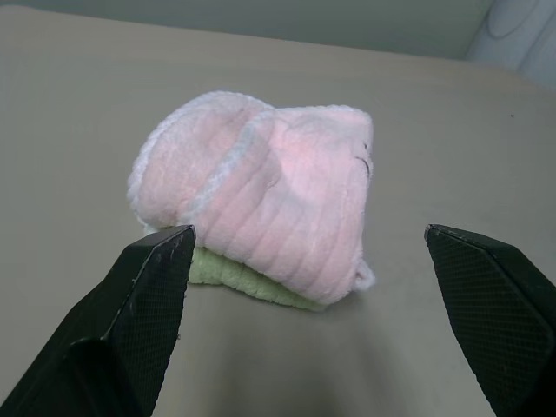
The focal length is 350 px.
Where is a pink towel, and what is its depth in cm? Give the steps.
Position in the image: (261, 204)
Edge pixels: (129, 179), (364, 208)
Span in pixels = √((364 − 129)² + (208 − 179)²) = 237 px
Actual span ≈ 13.3 cm
Depth = focal length × actual span ÷ span in pixels = 350 × 13.3 ÷ 237 = 19.6 cm
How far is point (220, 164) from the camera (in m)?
0.183
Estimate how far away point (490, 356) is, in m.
0.074
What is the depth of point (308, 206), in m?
0.185
